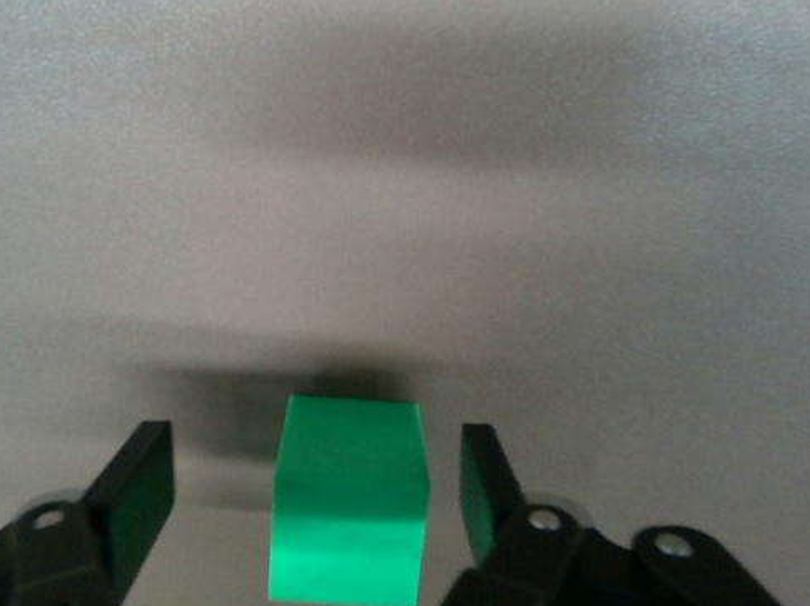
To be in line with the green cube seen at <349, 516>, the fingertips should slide 0.9 centimeters to the right.
